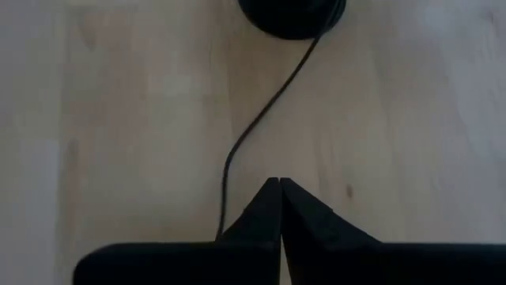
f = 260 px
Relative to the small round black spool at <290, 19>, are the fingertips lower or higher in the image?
The fingertips are lower in the image.

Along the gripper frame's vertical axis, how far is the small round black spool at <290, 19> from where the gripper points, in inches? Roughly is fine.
Go 3 in up.

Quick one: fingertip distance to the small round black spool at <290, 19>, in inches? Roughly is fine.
Close to 4 in.

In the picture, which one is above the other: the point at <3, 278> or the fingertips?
In the picture, the fingertips are above the point at <3, 278>.

